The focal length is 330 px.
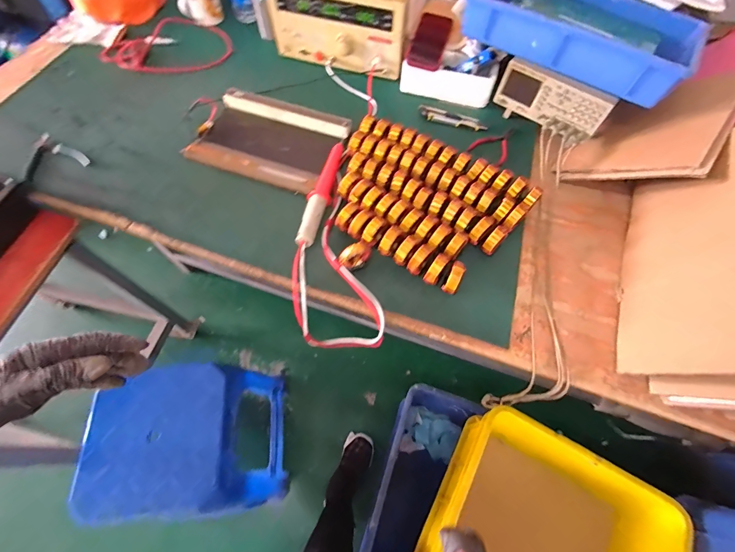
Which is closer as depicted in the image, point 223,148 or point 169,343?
point 223,148

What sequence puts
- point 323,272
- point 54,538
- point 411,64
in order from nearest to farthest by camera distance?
point 323,272 < point 411,64 < point 54,538

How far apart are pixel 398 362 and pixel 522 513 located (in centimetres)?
54.4

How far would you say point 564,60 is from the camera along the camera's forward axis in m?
0.607

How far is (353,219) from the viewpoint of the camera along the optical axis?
583 millimetres

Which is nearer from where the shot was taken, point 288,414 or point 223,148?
point 223,148

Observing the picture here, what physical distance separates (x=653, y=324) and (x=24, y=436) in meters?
1.374

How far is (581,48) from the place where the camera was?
0.588 metres

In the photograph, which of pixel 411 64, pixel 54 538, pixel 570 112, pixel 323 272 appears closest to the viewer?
pixel 323 272

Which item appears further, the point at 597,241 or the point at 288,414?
the point at 288,414

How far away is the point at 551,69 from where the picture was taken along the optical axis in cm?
62.4

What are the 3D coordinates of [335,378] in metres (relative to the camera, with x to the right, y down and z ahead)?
(-0.113, 0.359, 1.165)

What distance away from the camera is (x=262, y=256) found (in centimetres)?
61.6

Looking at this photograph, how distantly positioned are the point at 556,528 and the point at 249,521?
867 millimetres

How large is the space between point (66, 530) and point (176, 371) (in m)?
0.701

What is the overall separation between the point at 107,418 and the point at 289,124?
2.392 ft

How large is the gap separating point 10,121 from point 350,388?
1.117 m

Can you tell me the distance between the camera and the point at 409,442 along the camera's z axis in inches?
41.47

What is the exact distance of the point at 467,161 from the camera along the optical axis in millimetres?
646

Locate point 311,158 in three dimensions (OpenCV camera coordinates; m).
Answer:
(-0.117, -0.248, 0.700)

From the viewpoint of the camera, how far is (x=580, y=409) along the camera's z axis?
1108mm

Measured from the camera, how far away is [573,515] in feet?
2.690

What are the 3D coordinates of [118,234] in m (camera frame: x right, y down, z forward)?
(-1.037, -0.175, 1.384)
